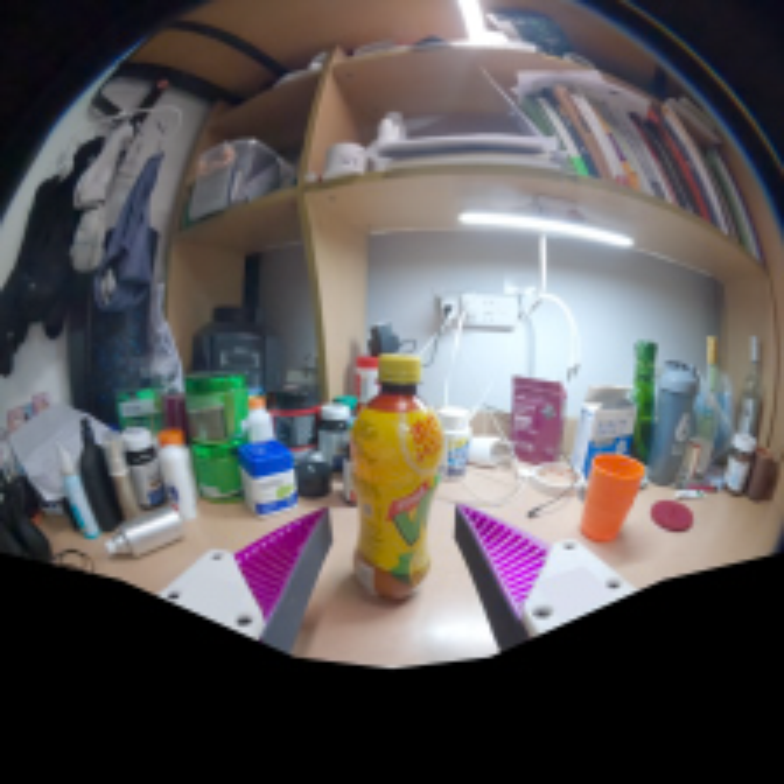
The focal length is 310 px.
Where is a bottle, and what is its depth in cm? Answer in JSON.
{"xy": [397, 481], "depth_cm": 19.0}
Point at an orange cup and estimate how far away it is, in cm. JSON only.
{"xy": [614, 495], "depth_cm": 26.1}
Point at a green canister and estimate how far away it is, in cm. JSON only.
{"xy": [218, 428], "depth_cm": 35.0}
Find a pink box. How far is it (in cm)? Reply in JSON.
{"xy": [537, 418], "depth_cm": 51.2}
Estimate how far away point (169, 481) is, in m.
0.29
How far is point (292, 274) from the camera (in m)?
0.78
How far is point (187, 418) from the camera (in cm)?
38.0
